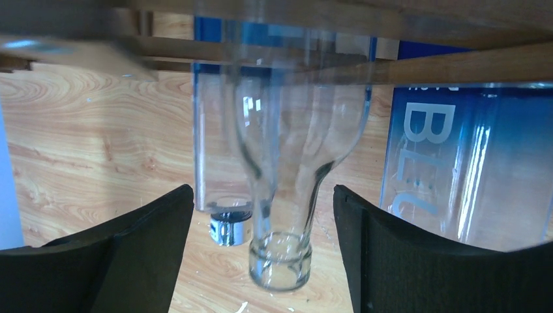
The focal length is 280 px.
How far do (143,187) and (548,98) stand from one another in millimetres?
405

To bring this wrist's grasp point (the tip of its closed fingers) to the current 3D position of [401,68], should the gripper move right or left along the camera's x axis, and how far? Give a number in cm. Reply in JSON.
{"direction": "right", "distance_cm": 5.1}

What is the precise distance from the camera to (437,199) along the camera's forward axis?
13.5 cm

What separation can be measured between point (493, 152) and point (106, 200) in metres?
0.478

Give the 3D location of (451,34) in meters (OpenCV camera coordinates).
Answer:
(0.039, -0.026, 0.060)

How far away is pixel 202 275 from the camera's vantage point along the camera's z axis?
0.362 meters

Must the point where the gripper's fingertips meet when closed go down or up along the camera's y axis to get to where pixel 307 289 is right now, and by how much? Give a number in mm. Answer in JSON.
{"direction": "down", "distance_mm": 122}

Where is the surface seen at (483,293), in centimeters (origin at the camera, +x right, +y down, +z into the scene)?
(3.6, 2.4, 4.7)

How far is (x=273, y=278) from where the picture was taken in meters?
0.123

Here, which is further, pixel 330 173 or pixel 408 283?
pixel 330 173

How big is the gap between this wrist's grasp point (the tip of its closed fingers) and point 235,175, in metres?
0.055

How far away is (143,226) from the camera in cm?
9.1

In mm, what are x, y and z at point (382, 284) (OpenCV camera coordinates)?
(32, 38, 82)

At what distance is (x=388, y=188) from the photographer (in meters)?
0.163

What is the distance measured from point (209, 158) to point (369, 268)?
13.2 centimetres

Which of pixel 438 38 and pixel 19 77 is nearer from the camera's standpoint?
pixel 438 38

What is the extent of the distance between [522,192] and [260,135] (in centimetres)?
12.1

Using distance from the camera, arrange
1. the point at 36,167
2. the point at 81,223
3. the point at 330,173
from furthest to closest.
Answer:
the point at 36,167, the point at 81,223, the point at 330,173

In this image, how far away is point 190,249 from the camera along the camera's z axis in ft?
1.197

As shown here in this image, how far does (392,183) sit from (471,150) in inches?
1.83

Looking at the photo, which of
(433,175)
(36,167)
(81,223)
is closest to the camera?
(433,175)

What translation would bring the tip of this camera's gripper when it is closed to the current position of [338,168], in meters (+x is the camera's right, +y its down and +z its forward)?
(0.065, -0.007, 0.108)

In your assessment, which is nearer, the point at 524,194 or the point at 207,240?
the point at 524,194

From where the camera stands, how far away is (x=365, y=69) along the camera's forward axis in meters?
0.112

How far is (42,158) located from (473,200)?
63.2 centimetres

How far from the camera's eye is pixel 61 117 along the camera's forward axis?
452mm

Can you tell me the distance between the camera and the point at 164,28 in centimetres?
32.4
